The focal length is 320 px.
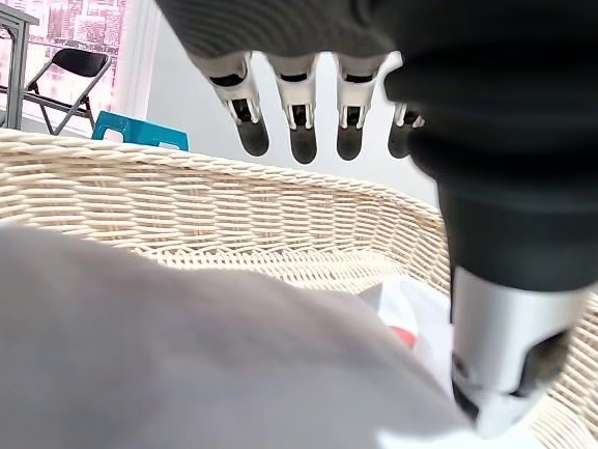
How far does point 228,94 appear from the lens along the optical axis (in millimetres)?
133

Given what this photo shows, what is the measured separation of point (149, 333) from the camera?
12.1cm

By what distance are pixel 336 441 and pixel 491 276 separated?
72 mm

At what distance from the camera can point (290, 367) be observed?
4.61 inches

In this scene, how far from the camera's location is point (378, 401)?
107 mm

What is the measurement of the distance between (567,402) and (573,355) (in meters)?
0.03

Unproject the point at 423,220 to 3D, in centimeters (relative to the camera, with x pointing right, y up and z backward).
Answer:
(11.7, 0.4, -30.3)

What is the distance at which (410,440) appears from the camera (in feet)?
0.32

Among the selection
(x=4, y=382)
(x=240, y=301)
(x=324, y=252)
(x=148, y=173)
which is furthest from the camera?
(x=324, y=252)

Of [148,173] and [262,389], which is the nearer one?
[262,389]

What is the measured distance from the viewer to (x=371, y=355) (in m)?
0.12

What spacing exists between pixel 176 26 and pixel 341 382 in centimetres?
11.6

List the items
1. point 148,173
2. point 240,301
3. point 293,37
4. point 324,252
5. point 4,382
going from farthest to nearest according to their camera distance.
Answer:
point 324,252 → point 148,173 → point 240,301 → point 4,382 → point 293,37

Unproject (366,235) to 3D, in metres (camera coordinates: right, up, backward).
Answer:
(0.062, -0.011, -0.296)

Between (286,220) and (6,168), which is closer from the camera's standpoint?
(6,168)

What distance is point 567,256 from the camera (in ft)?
0.17

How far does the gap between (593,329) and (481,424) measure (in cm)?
20.2

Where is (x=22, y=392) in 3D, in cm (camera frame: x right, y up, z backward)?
(-8.5, -5.2, -9.9)

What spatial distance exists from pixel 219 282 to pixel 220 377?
0.05 metres

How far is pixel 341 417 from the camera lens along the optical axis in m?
0.10

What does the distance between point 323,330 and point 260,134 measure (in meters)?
0.10

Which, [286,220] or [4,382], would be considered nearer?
[4,382]

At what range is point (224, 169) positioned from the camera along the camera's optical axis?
21.8 centimetres
